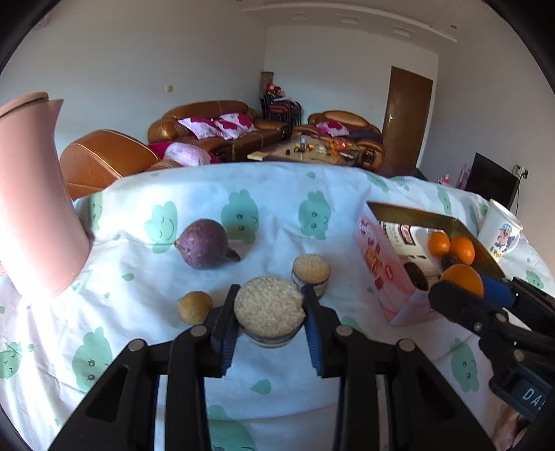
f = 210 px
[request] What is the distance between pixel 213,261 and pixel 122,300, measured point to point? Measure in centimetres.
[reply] Best guess: 9.7 centimetres.
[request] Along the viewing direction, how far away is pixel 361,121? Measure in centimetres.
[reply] I'd say 318.0 centimetres.
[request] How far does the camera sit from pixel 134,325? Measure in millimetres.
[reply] Depth: 138 millimetres.
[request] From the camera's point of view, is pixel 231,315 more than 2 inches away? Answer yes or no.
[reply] Yes
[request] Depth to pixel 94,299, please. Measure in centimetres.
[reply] Pixel 94,299 sits about 14.7 centimetres away.
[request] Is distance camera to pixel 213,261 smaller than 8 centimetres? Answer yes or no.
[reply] No
